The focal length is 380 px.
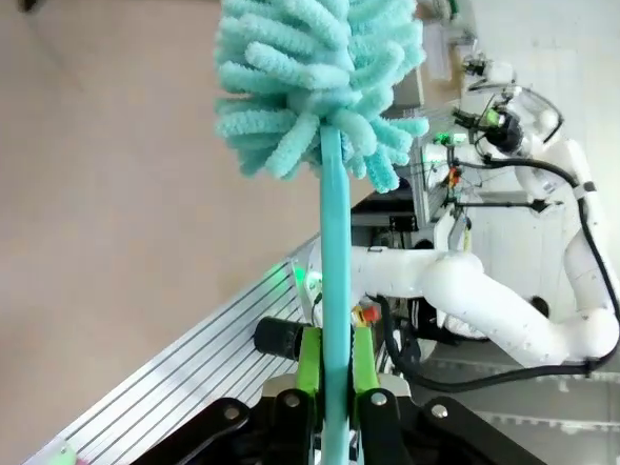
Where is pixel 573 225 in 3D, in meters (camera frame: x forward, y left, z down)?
(2.772, -2.291, -0.078)

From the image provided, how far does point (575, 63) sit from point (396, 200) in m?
1.999

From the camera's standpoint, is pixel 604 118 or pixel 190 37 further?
pixel 604 118

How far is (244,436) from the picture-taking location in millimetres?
96

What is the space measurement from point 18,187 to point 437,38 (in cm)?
195.5

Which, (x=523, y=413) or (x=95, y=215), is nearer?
(x=95, y=215)

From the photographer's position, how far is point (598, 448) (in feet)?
6.257

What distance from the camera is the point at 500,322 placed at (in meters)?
0.668

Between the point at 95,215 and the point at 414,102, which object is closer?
the point at 95,215

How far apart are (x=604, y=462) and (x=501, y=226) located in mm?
2250

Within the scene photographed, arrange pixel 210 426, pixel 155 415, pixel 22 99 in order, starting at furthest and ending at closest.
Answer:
pixel 155 415 → pixel 22 99 → pixel 210 426

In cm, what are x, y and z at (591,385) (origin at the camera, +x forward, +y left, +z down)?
(246.2, -243.3, 130.6)

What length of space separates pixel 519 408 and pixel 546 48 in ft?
9.668

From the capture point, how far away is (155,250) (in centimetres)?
39.3

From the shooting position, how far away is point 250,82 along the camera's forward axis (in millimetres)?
123

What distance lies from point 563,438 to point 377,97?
319.9 cm

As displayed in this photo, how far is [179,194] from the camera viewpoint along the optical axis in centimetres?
41.8

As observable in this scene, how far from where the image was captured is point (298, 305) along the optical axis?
88.0 cm

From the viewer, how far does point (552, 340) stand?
2.071ft

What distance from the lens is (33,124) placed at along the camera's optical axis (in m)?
0.264

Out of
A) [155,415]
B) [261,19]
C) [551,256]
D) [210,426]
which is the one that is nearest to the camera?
[210,426]

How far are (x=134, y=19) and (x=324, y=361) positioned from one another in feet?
1.319

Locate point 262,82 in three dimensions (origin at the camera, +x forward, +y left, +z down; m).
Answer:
(0.123, 0.016, -0.051)
